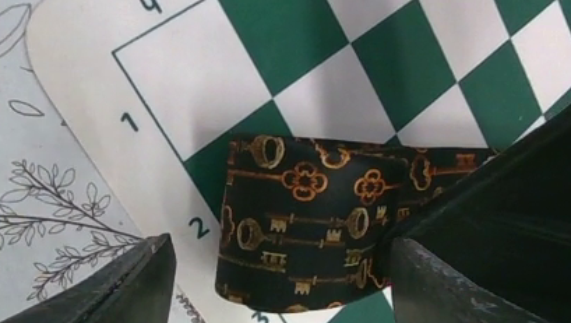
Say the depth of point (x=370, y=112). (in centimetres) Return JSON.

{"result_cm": 21.5}

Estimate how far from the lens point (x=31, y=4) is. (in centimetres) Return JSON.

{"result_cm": 16.2}

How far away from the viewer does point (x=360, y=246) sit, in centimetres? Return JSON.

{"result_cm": 16.3}

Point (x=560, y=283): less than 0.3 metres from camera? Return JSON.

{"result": true}

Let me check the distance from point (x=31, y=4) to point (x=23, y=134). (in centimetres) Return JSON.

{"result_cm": 3.5}

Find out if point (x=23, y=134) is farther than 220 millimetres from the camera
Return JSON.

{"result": false}

